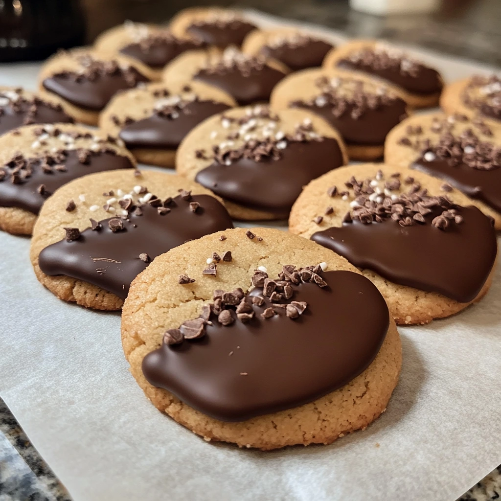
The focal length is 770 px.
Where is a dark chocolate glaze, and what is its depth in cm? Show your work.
Location: (276, 353)
Endpoints: (154, 385), (389, 315)
Span in the image = sqrt((389 - 154)**2 + (385 - 315)**2) = 245 px
Physical span ~ 5.8 cm
Distance from the camera = focal length * physical span / span in the image = 770 * 5.8 / 245 = 18.2 cm
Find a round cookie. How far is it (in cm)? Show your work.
Location: (240, 362)
Endpoints: (125, 302), (394, 386)
Span in the image = sqrt((394 - 125)**2 + (386 - 302)**2) = 282 px
Physical span ~ 6.8 cm
Distance from the camera = focal length * physical span / span in the image = 770 * 6.8 / 282 = 18.6 cm
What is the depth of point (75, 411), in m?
0.183
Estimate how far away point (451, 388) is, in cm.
19.6
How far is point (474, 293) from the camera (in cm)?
21.7
